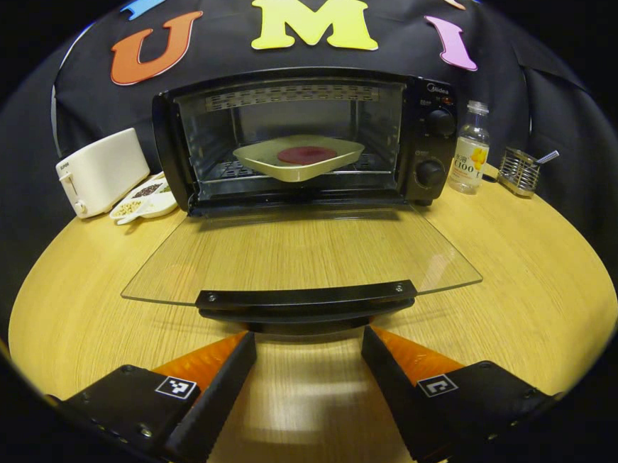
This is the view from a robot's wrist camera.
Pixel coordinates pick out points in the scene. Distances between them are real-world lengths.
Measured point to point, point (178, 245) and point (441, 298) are 26.6 centimetres apart.
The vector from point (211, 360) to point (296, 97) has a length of 31.7 centimetres.
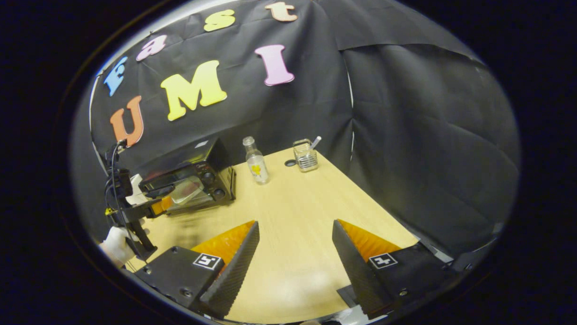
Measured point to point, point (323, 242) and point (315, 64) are 90.8 centimetres apart.
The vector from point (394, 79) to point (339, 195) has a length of 65.0 centimetres.
